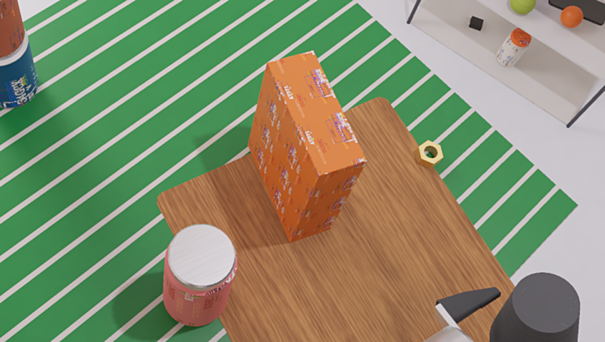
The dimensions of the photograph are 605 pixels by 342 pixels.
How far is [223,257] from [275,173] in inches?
7.22

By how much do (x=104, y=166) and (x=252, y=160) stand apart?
0.645 ft

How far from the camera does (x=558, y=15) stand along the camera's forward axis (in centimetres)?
211.8

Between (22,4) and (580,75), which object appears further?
(580,75)

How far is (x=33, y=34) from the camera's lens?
111.9 centimetres

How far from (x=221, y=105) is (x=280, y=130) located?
203 millimetres

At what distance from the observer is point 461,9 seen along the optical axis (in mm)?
2363

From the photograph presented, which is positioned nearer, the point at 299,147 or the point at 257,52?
the point at 299,147

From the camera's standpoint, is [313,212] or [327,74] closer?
[313,212]

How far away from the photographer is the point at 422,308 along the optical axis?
3.405 feet

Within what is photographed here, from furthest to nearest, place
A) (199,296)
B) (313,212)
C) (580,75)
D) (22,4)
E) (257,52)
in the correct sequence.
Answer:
1. (580,75)
2. (22,4)
3. (257,52)
4. (313,212)
5. (199,296)

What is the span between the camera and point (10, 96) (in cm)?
103.5

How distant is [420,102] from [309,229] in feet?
0.933

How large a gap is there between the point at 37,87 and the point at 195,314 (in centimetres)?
39.3

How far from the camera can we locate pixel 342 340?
39.42 inches

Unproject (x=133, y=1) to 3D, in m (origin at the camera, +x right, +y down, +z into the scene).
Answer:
(-0.248, -0.248, 1.171)

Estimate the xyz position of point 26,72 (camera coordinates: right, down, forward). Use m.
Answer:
(-0.351, -0.125, 1.015)

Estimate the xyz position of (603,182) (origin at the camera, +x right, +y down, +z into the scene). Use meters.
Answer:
(0.822, 0.032, 2.189)

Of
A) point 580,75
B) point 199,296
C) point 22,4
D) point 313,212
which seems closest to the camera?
point 199,296

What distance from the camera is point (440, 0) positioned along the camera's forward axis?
236.5 centimetres

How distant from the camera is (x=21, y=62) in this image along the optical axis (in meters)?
0.991

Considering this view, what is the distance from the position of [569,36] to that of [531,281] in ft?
5.046

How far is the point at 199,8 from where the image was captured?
118.5 centimetres
